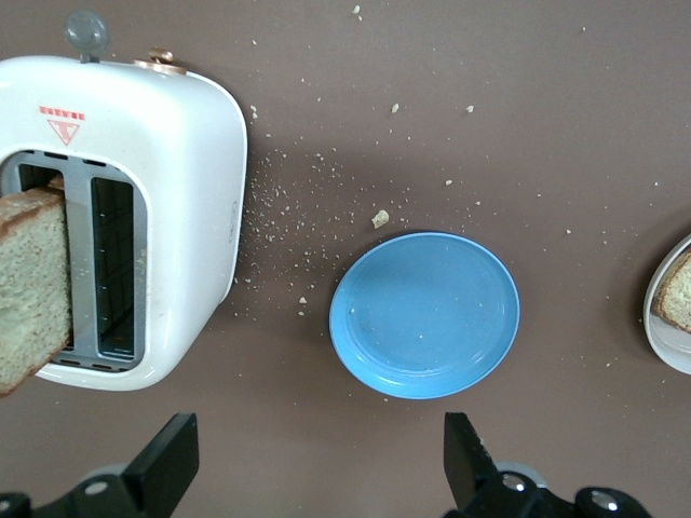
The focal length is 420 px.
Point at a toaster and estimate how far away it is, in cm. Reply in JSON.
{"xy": [143, 139], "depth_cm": 23.6}
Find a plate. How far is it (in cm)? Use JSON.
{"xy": [425, 315], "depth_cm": 45.4}
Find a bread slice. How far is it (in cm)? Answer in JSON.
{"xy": [35, 267], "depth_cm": 24.2}
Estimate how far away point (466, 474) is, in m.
0.119
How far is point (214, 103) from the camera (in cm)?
31.1
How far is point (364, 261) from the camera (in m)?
0.416
